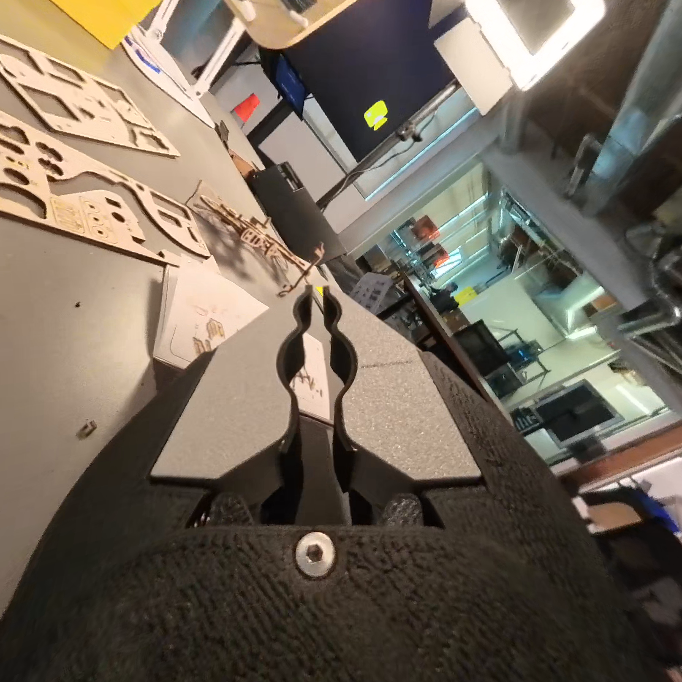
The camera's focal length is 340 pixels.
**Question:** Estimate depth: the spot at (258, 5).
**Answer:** 44.4 cm.

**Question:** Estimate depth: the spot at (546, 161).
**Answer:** 460.6 cm.

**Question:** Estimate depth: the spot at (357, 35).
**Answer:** 152.7 cm.

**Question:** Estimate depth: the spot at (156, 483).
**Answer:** 6.4 cm.

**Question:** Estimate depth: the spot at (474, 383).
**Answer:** 220.2 cm.

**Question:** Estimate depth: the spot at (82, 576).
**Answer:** 5.1 cm.

